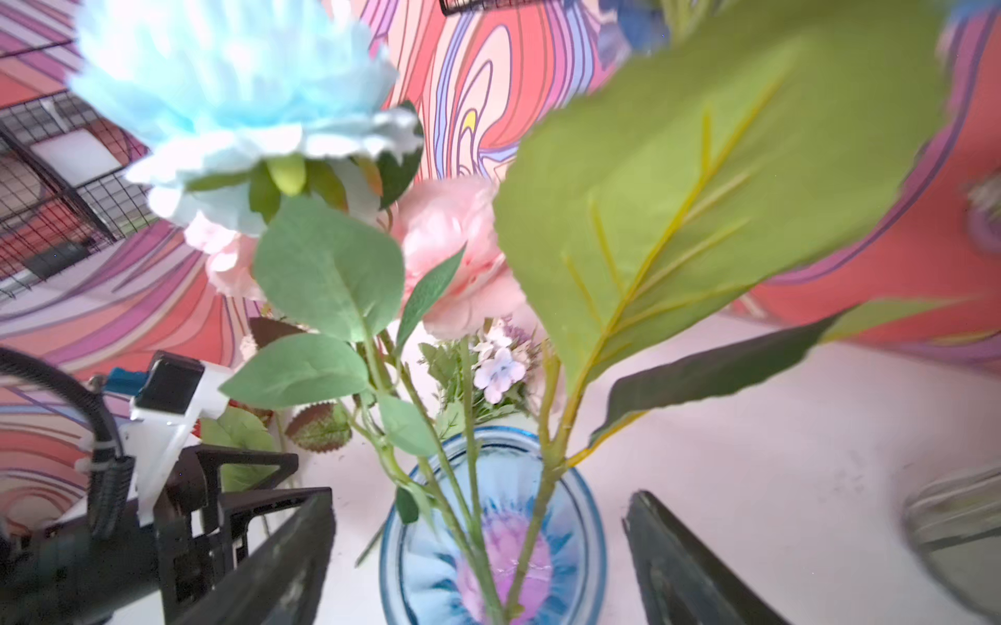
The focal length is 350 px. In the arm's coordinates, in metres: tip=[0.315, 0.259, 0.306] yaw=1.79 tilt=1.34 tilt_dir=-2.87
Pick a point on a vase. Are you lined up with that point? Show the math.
Vase: at (429, 589)
Going straight down, the gripper lands: below the picture
Offset right in the picture: about -0.042 m
Offset up in the picture: about 0.008 m
Picture right, in the arm's axes = (cos(yaw), sin(yaw)) = (cos(1.79), sin(1.79)) = (-0.217, 0.976)
Picture up, in the arm's axes = (-sin(yaw), cos(yaw)) = (-0.976, -0.217)
Move = offset right * picture right + offset up * picture up = -0.042 * (-0.217, 0.976) + 0.008 * (-0.976, -0.217) = (0.001, -0.043) m
Target = tip + move = (0.315, 0.259) + (0.001, -0.043) = (0.316, 0.216) m
Distance to move = sqrt(0.001^2 + (-0.043)^2) = 0.043 m
Lined up (within 0.02 m)? 0.043 >= 0.02, so no
